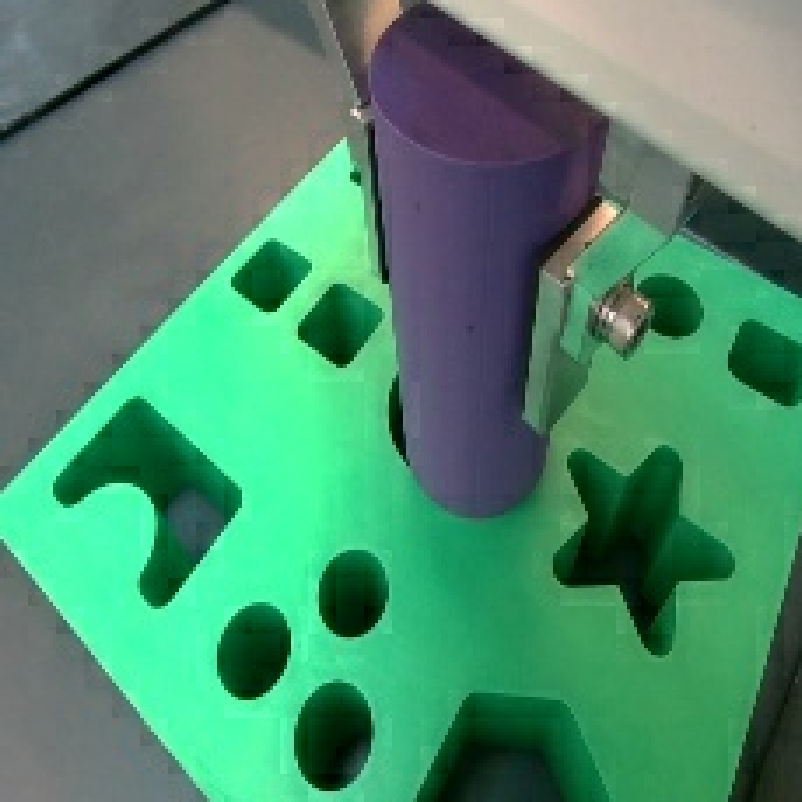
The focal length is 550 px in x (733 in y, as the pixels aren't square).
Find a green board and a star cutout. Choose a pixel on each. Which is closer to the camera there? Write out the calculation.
Green board: at (323, 670), depth ≈ 16.0 cm
Star cutout: at (635, 537), depth ≈ 22.3 cm
Comparison: 16.0 < 22.3
Closer to the camera: green board
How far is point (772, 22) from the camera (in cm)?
6.4
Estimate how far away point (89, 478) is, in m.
0.20
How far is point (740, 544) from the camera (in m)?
0.17
